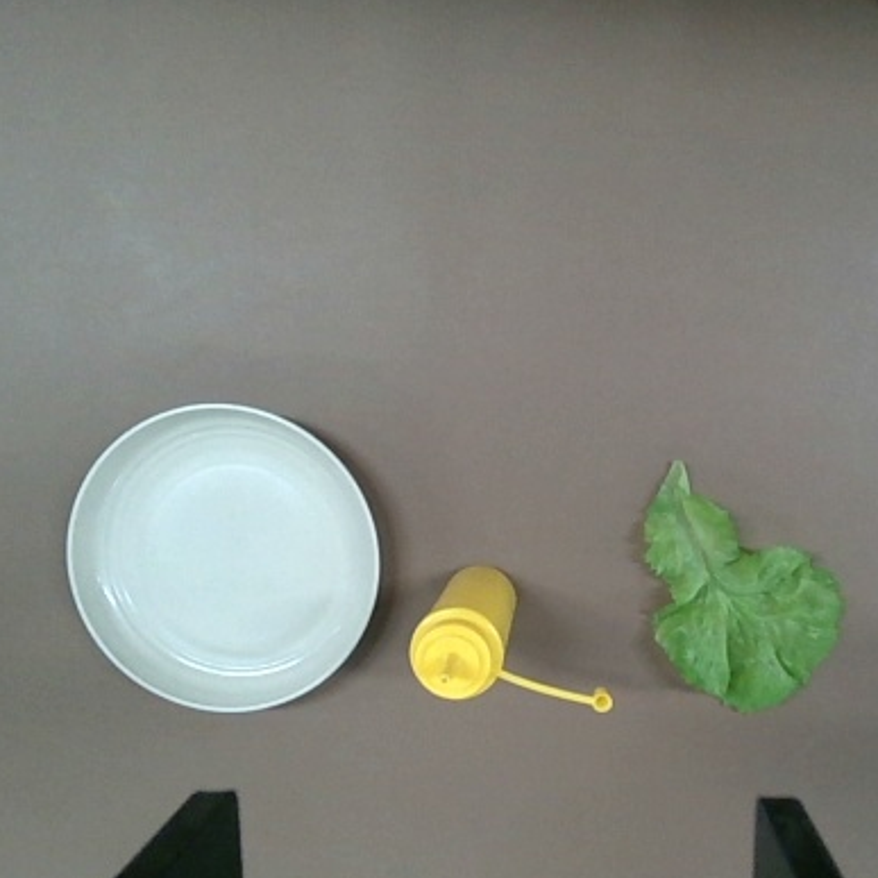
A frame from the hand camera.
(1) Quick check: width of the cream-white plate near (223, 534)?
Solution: 20 centimeters
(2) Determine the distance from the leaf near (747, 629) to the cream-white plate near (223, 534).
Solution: 35 centimeters
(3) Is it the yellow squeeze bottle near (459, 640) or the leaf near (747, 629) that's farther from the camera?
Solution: the leaf
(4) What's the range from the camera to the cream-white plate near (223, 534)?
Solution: 57 centimeters
